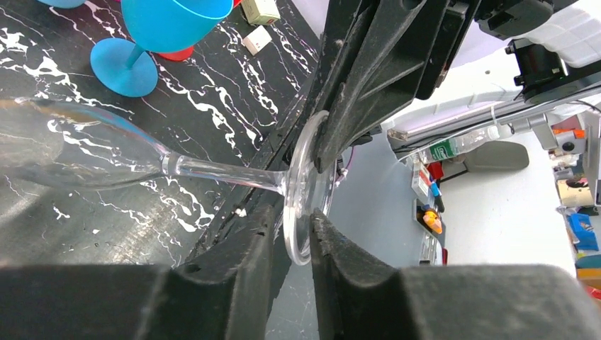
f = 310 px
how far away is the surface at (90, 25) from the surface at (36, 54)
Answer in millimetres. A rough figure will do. 71mm
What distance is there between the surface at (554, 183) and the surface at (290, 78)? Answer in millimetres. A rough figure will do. 2694mm
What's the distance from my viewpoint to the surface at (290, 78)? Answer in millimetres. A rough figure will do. 592mm
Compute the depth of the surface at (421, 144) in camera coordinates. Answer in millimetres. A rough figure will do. 814mm
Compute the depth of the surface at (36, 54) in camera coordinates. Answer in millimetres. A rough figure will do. 304mm
